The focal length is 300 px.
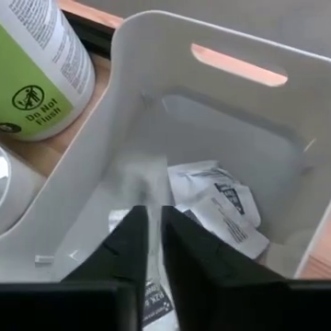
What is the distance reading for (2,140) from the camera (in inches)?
10.07

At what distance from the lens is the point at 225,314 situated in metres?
0.054

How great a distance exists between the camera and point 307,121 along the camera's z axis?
7.21 inches

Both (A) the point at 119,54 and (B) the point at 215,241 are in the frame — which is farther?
(A) the point at 119,54

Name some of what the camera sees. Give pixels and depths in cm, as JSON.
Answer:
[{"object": "grey plastic bin", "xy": [307, 110], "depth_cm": 17.7}, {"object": "translucent flat packet", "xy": [146, 187], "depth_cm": 20.4}]

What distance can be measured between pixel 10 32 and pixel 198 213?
6.09 inches

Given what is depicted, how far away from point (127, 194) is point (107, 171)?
24 mm

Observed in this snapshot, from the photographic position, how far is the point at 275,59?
0.524ft

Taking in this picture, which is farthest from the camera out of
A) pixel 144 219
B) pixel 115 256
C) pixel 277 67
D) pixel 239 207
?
pixel 239 207

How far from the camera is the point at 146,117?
236 millimetres

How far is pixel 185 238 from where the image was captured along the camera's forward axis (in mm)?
78

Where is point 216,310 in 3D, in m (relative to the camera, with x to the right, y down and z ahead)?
(0.009, 0.028, 0.058)

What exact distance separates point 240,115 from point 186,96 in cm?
4.2

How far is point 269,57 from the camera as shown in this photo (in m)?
0.161

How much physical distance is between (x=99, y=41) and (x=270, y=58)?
0.159 m

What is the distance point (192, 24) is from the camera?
0.546 ft

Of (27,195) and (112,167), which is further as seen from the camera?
(112,167)

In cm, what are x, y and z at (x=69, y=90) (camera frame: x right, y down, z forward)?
(-7.5, -5.9, 22.5)
